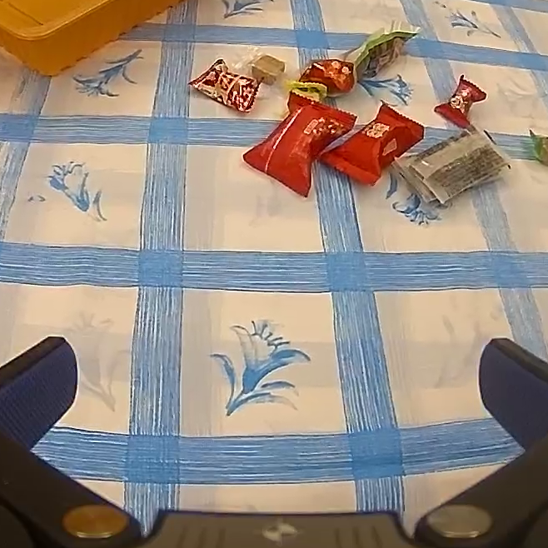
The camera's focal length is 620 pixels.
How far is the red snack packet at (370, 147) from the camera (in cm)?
44.8
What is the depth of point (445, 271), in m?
0.389
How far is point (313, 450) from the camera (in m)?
0.302
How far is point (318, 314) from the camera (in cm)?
35.8
